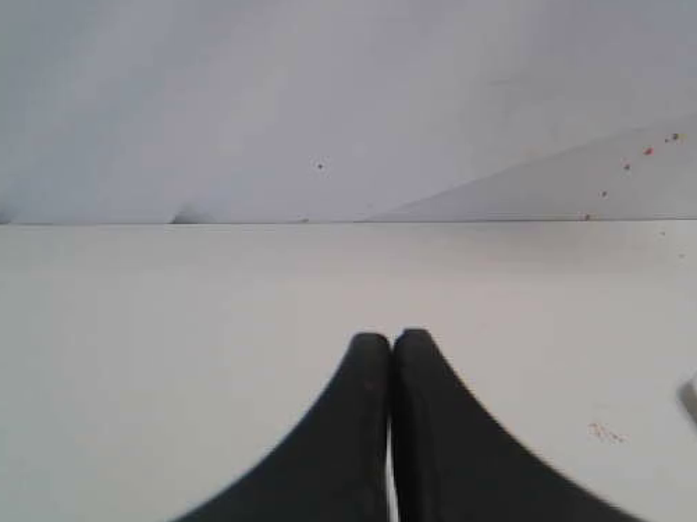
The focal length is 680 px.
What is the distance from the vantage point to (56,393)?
454 millimetres

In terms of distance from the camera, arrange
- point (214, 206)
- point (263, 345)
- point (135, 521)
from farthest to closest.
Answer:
point (214, 206) > point (263, 345) > point (135, 521)

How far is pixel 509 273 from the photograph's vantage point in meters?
0.59

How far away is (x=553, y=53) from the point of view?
0.57m

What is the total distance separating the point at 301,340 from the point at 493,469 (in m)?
0.43

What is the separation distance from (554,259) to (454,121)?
153mm

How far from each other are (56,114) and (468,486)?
59.1 cm

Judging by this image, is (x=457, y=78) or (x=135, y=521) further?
(x=457, y=78)

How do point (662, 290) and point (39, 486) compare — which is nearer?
point (39, 486)

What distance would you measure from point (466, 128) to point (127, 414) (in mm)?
366

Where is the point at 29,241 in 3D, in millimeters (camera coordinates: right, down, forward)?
(-287, -18, 640)

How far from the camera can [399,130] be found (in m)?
0.61

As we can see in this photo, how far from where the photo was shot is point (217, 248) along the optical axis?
0.63 m

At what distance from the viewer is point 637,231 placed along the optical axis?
65.9cm

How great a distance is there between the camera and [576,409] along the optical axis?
431mm

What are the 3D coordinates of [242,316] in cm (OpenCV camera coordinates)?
(-8.0, 4.2, 53.0)

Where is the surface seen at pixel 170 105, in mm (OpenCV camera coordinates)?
(-150, -132, 583)

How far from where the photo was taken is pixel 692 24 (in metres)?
0.56

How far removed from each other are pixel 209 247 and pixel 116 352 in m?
0.16

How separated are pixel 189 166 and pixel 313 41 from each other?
160 mm

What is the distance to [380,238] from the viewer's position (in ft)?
2.12

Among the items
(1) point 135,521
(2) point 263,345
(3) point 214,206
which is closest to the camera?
(1) point 135,521
